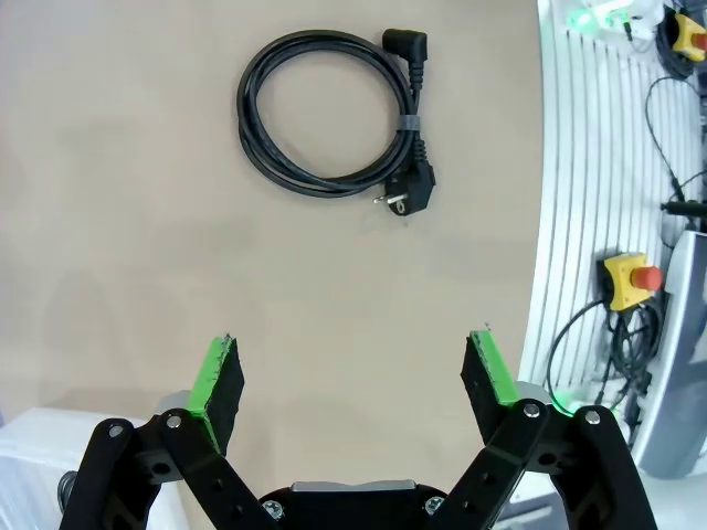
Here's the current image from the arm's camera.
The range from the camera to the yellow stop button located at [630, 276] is 0.515 meters.
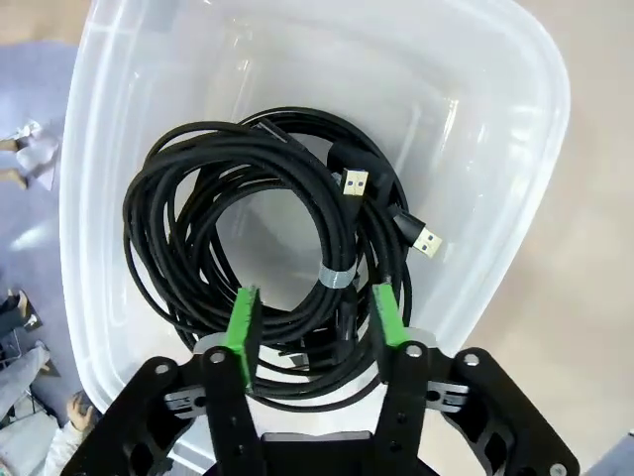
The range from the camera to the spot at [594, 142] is 0.189 meters.
